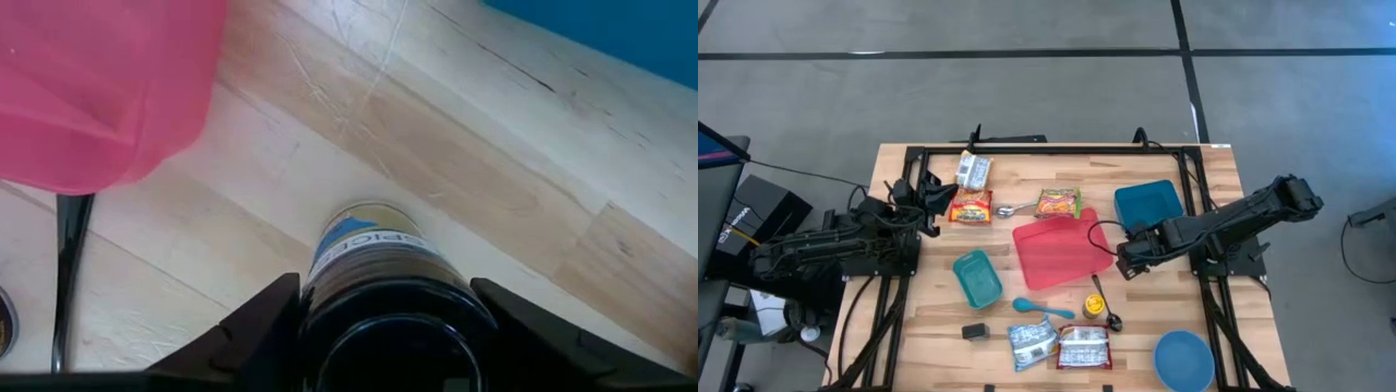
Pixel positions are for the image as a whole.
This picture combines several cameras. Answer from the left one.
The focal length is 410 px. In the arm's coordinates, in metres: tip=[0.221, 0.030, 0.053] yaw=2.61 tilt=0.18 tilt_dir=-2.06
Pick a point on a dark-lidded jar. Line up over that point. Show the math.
Dark-lidded jar: at (379, 291)
Spot straight below the gripper: (388, 295)
Error right in the picture ≈ -0.005 m
Error up in the picture ≈ 0.012 m
Picture right, in the arm's axes = (cos(yaw), sin(yaw)) = (cos(2.61), sin(2.61)) = (-0.862, 0.507)
Picture up, in the arm's axes = (-sin(yaw), cos(yaw)) = (-0.507, -0.862)
Move = error right × picture right + error up × picture up = -0.005 × (-0.862, 0.507) + 0.012 × (-0.507, -0.862) = (-0.002, -0.013) m
Target = tip + move = (0.221, 0.030) + (-0.002, -0.013) = (0.219, 0.017) m
Length of the move = √((-0.002)² + (-0.013)²) = 0.013 m
Lined up to begin with (within 0.02 m)? 0.013 < 0.02, so yes
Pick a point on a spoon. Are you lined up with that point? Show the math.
Spoon: at (70, 268)
Spot straight below the gripper: (388, 295)
Error right in the picture ≈ -0.135 m
Error up in the picture ≈ -0.013 m (measured in the arm's xy plane; from this camera angle, the point appears above the landing spot)
Picture right, in the arm's axes = (cos(yaw), sin(yaw)) = (cos(2.61), sin(2.61)) = (-0.862, 0.507)
Picture up, in the arm's axes = (-sin(yaw), cos(yaw)) = (-0.507, -0.862)
Move = error right × picture right + error up × picture up = -0.135 × (-0.862, 0.507) + (-0.013) × (-0.507, -0.862) = (0.123, -0.057) m
Target = tip + move = (0.221, 0.030) + (0.123, -0.057) = (0.344, -0.027) m
Length of the move = √(0.123² + (-0.057)²) = 0.136 m
Lined up (within 0.02 m)? 0.136 ≥ 0.02, so no
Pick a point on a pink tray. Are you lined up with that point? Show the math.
Pink tray: at (76, 85)
Spot straight below the gripper: (388, 295)
Error right in the picture ≈ -0.123 m
Error up in the picture ≈ 0.065 m
Picture right, in the arm's axes = (cos(yaw), sin(yaw)) = (cos(2.61), sin(2.61)) = (-0.862, 0.507)
Picture up, in the arm's axes = (-sin(yaw), cos(yaw)) = (-0.507, -0.862)
Move = error right × picture right + error up × picture up = -0.123 × (-0.862, 0.507) + 0.065 × (-0.507, -0.862) = (0.073, -0.118) m
Target = tip + move = (0.221, 0.030) + (0.073, -0.118) = (0.294, -0.088) m
Length of the move = √(0.073² + (-0.118)²) = 0.139 m
Lined up (within 0.02 m)? 0.139 ≥ 0.02, so no
